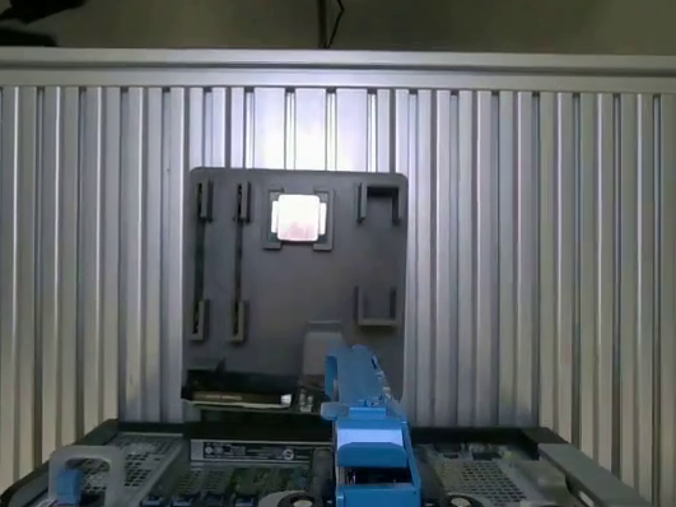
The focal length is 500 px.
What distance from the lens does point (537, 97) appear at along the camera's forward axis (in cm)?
49.6

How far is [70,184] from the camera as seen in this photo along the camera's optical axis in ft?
1.55

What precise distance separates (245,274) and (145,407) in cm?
15.7

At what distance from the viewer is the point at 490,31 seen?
4.424ft

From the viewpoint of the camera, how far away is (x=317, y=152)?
48.1 cm

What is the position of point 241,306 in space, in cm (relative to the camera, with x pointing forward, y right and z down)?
(44.8, -8.7, 4.8)

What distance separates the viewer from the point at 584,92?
49.5 cm

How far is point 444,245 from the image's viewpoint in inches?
18.91

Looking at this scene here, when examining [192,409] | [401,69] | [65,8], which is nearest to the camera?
[192,409]

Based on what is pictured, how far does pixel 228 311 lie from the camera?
461mm

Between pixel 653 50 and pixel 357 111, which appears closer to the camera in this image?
pixel 357 111

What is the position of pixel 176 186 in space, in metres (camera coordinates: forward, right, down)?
(0.475, -0.154, -0.063)

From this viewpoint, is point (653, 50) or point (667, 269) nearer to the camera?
point (667, 269)

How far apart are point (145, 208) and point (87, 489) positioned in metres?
0.25

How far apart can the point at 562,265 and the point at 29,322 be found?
0.51m

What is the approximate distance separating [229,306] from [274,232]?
0.262ft

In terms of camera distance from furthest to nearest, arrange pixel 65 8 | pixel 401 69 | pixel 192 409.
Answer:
pixel 65 8 > pixel 401 69 > pixel 192 409

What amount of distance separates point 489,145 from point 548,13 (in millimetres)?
1105

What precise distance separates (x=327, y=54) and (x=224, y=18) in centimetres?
99.5

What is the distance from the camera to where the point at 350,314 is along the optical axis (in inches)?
18.44

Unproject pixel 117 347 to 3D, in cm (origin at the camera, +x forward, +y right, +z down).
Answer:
(46.7, -20.9, 8.9)

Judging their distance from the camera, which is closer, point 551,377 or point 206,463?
point 206,463

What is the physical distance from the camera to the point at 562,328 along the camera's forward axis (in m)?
0.48
